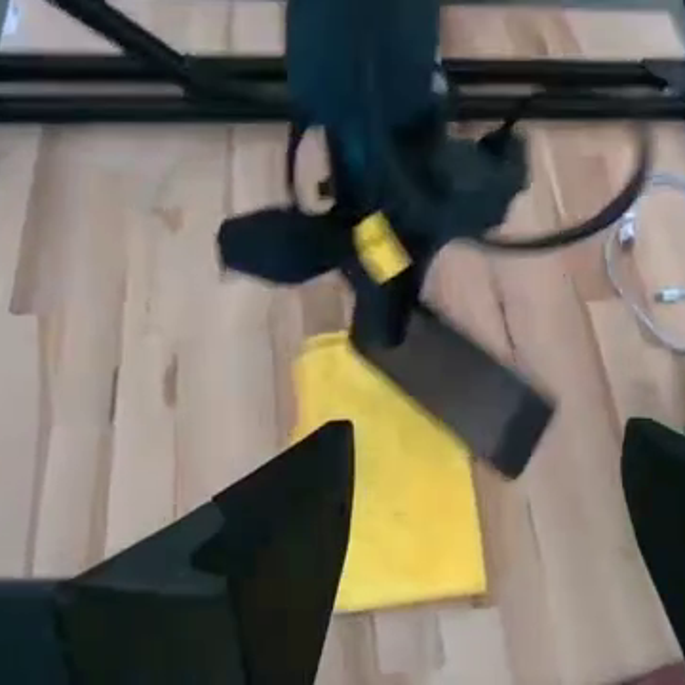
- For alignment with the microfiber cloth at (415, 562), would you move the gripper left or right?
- left
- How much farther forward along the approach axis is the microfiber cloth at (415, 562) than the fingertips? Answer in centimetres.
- 25.3cm
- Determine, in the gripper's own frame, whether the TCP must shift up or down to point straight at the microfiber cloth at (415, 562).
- down
